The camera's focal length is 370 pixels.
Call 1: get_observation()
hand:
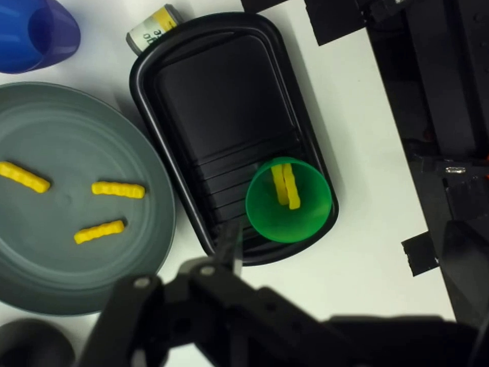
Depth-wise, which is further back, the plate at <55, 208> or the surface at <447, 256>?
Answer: the plate at <55, 208>
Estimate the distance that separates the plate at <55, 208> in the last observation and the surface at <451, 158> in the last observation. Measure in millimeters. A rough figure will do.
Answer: 426 millimetres
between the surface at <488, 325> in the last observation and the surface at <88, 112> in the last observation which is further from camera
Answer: the surface at <88, 112> in the last observation
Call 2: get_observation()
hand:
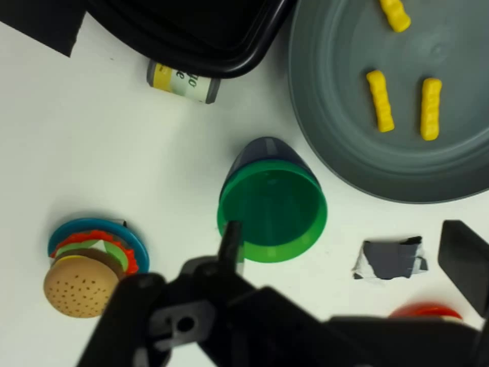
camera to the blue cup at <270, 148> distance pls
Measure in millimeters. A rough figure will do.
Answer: 298 millimetres
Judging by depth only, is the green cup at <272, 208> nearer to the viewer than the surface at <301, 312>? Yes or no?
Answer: no
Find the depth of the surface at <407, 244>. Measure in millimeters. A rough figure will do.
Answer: 386 millimetres
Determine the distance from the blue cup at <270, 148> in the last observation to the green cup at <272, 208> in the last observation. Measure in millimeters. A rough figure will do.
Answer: 59 millimetres
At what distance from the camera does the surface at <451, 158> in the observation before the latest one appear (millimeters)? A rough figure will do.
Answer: 366 millimetres
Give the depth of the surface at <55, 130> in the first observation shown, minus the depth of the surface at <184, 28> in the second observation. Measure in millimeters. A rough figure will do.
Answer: 112 millimetres
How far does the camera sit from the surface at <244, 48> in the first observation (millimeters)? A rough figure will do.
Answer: 377 millimetres
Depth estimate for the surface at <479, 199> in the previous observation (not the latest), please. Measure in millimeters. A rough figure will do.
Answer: 397 millimetres
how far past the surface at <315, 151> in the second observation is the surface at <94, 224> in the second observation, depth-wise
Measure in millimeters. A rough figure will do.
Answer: 61 millimetres
